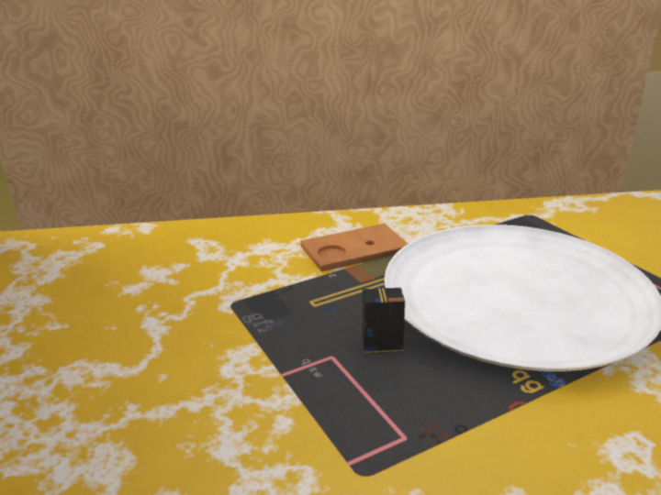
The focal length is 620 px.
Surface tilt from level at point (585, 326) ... 0 degrees
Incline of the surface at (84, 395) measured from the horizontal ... 0 degrees
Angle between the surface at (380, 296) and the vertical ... 89 degrees
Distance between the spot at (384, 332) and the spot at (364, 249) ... 17.6 centimetres
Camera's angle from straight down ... 62 degrees
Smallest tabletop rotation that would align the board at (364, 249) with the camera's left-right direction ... 23 degrees
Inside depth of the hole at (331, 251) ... 0.5 centimetres
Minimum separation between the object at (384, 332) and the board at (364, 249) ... 12.7 centimetres
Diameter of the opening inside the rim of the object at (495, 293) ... 25.2 centimetres
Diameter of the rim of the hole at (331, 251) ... 3.2 centimetres
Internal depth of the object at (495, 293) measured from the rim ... 1.5 centimetres
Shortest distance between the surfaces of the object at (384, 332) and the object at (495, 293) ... 0.5 centimetres
